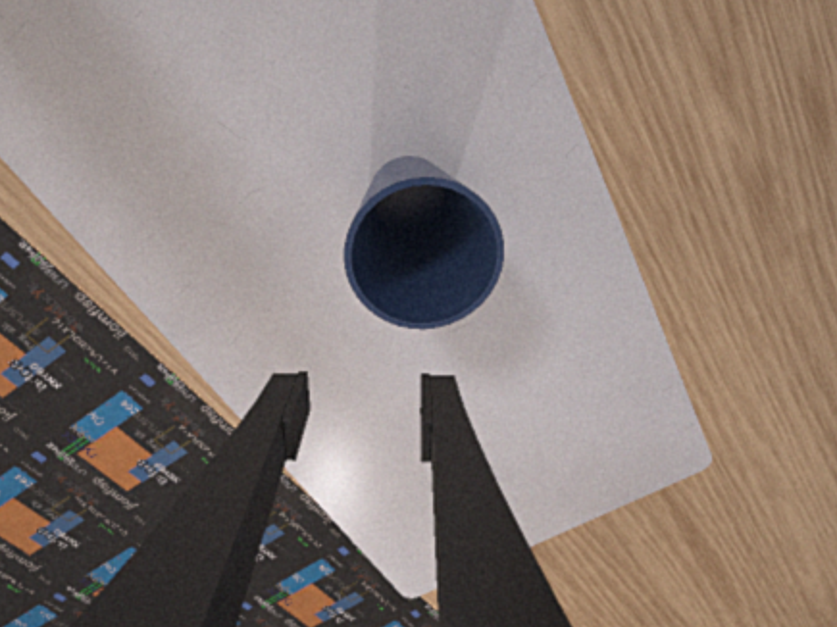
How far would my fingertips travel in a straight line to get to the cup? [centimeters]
17.7

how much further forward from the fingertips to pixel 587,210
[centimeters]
20.8

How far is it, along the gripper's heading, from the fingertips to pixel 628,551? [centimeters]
21.7

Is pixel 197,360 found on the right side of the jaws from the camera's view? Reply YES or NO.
NO

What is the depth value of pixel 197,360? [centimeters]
34.3

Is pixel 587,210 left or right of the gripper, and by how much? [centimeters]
11.6 right

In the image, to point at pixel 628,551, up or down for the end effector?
down

